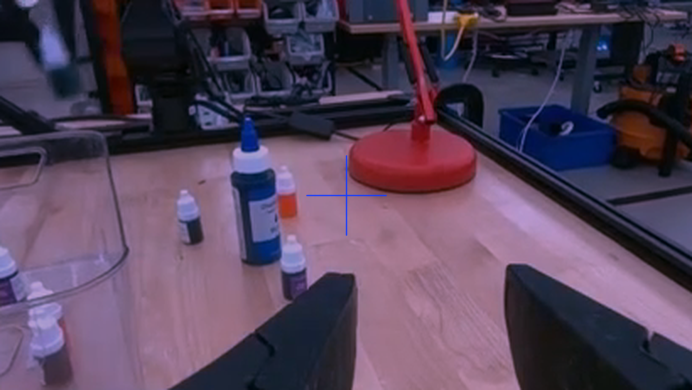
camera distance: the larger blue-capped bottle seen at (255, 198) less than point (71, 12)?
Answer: No
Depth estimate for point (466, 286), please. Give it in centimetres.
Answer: That's 42.5 cm.
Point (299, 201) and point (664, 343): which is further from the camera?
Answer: Point (299, 201) is further away.
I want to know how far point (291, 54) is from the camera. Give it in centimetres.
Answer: Looks like 237.0 cm.
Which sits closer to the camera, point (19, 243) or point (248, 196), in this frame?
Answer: Pretty sure it's point (248, 196).
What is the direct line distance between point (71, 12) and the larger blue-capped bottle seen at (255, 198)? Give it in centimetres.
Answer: Roughly 17.9 cm.
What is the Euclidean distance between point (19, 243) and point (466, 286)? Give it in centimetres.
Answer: Looks like 39.9 cm.
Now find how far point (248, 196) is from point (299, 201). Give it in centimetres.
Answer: It comes to 14.1 cm.
